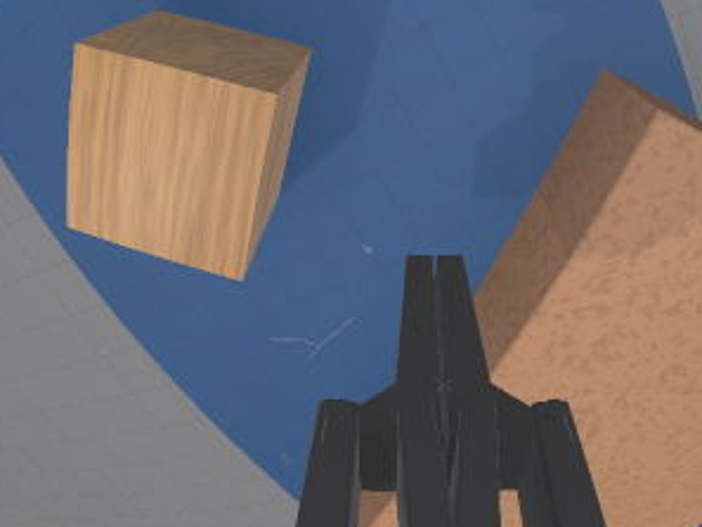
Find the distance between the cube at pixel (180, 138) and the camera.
about 13.1 centimetres
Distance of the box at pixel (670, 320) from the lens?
about 16.0 centimetres
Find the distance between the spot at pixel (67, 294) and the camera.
about 23.8 centimetres
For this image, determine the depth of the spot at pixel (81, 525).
about 36.4 centimetres
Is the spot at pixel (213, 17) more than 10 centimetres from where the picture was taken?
yes
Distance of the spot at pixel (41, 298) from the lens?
about 24.2 centimetres
